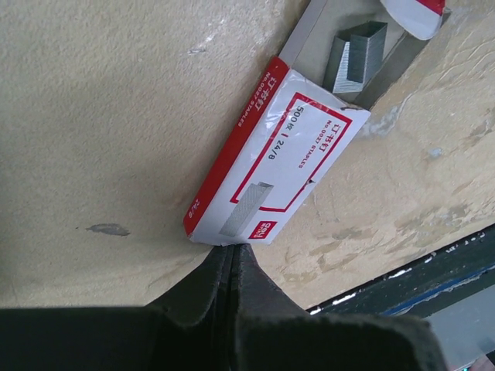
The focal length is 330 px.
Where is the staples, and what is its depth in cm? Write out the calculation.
Location: (356, 50)
Endpoints: (347, 92), (364, 23)
Size in pixels = sqrt((364 - 347)^2 + (92 - 23)^2) = 71 px
True size ≈ 2.0 cm
Depth = focal length * true size / size in pixels = 330 * 2.0 / 71 = 9.3 cm
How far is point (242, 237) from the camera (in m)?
0.13
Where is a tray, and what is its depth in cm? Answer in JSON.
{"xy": [308, 28], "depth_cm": 9.4}
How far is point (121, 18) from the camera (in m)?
0.08
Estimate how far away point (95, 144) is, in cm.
9.8
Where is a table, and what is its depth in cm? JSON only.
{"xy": [36, 117], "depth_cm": 8.8}
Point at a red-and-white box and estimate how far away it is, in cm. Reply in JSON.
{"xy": [267, 154], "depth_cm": 10.7}
